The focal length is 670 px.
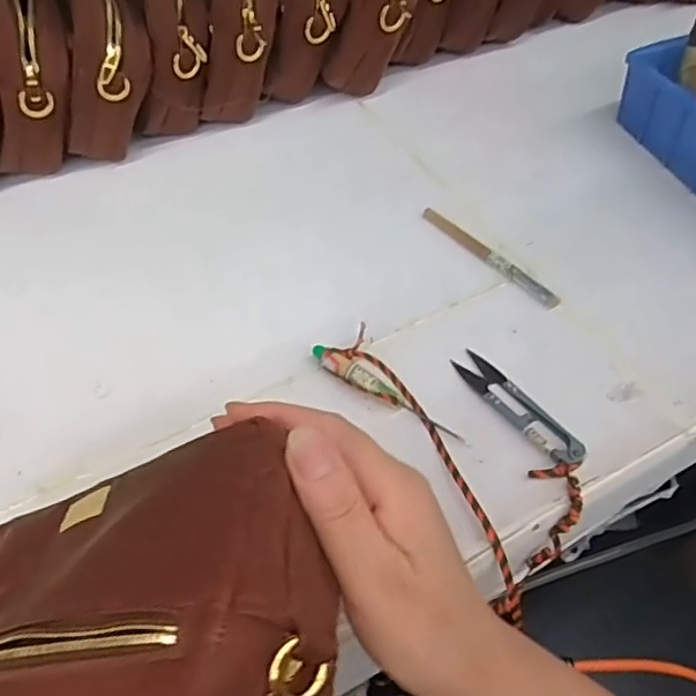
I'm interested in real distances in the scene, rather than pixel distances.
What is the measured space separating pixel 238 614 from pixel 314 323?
27.2cm

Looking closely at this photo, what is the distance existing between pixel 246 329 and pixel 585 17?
1.742ft

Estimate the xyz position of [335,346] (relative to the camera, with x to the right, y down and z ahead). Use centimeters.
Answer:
(-0.8, -0.1, 43.8)

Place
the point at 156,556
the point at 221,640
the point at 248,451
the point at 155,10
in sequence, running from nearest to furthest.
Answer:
1. the point at 221,640
2. the point at 156,556
3. the point at 248,451
4. the point at 155,10

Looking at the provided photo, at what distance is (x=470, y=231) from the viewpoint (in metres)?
0.513

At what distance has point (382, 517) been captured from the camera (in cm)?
24.5

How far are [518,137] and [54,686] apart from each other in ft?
1.915

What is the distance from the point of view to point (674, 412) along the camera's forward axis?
0.394m

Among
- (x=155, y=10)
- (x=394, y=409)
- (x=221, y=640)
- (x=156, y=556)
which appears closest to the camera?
(x=221, y=640)

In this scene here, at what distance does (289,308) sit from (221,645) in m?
0.296

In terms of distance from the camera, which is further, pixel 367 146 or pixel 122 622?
pixel 367 146

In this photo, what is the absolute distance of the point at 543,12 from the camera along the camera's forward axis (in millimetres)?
672

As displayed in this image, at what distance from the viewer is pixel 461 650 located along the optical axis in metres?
0.234

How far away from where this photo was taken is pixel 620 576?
3.912 feet

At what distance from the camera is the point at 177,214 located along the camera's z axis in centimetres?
56.6

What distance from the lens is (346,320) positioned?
1.507ft

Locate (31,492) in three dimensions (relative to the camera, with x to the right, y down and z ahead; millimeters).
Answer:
(-184, 84, 397)

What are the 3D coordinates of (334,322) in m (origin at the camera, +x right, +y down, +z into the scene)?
(-0.009, -0.017, 0.458)

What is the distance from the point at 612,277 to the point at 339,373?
28.9 cm

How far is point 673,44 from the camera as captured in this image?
52.9 centimetres

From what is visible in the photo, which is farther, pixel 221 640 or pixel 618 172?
pixel 618 172

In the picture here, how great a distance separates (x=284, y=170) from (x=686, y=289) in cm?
35.3

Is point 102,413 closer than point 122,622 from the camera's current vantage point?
No
